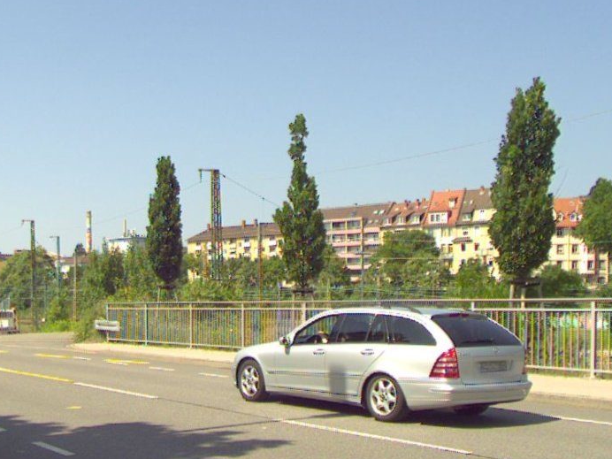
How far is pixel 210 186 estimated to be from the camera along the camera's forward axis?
6006 cm

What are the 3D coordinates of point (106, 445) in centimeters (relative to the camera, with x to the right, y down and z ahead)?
(-190, 199, 806)

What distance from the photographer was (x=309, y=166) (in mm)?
24389

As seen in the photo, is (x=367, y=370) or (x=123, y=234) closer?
(x=367, y=370)

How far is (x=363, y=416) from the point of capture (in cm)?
1016

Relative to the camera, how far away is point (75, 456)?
25.0 feet

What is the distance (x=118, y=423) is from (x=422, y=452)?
3.43 metres

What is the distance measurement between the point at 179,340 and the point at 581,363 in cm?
1035

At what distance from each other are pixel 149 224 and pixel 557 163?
14.7 meters

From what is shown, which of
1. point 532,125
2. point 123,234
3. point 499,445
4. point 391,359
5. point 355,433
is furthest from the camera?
point 123,234

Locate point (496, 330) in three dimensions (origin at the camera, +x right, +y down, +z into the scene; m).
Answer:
(2.06, 1.10, 10.23)

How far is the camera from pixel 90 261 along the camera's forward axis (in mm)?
49289

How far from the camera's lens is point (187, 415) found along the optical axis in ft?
32.8

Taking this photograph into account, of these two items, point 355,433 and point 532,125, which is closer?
point 355,433

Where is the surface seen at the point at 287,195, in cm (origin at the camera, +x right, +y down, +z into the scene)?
(-57, -90, 2451)

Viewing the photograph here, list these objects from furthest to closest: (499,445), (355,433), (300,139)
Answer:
(300,139) > (355,433) > (499,445)

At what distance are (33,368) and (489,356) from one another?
927 cm

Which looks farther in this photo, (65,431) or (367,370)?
(367,370)

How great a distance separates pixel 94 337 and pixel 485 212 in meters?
12.0

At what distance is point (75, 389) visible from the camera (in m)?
12.6

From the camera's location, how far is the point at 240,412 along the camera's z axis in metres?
10.4

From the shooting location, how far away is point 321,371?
11.8 metres

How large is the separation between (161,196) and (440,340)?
20.8m
